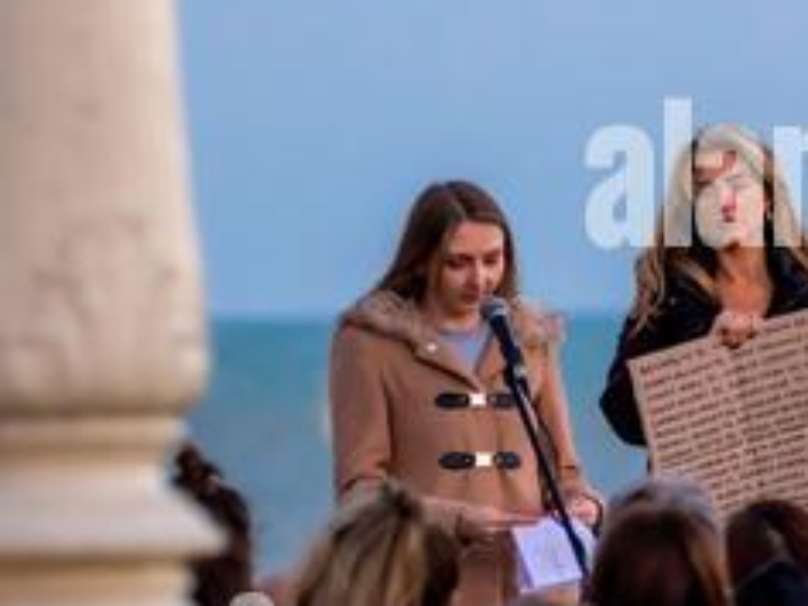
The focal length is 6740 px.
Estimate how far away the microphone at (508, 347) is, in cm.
1570.3
